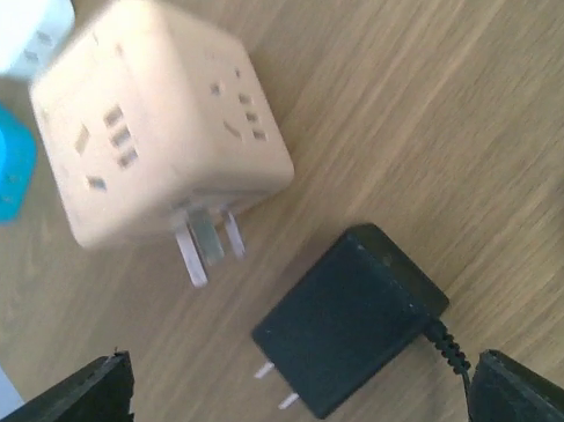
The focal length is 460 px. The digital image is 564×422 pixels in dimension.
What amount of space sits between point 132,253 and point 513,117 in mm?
160

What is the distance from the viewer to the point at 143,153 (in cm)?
11.8

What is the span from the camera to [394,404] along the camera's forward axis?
145 mm

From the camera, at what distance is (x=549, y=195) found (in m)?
0.12

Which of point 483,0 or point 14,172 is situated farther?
point 14,172

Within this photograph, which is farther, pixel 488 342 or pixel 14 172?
pixel 14 172

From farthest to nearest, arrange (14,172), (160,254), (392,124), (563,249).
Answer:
1. (14,172)
2. (160,254)
3. (392,124)
4. (563,249)

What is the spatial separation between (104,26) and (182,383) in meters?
0.14

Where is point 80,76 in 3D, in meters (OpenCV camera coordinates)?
(-0.056, -0.038, 0.129)

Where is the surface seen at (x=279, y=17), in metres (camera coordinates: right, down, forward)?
(-0.001, -0.069, 0.162)

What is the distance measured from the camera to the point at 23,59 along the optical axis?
0.22 m

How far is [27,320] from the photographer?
0.811 ft

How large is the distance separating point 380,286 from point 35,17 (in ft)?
0.64

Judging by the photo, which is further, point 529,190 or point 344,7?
point 344,7

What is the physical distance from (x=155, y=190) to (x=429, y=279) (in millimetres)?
84

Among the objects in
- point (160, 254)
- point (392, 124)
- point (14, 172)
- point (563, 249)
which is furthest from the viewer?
point (14, 172)

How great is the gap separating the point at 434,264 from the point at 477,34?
6.8cm

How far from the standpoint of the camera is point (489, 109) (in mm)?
128

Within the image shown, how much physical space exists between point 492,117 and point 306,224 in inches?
2.69

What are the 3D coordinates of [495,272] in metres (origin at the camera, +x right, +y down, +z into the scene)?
(0.062, 0.018, 0.129)

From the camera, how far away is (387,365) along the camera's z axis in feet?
0.48

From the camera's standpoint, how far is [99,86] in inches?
4.91

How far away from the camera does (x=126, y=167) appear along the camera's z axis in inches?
4.77
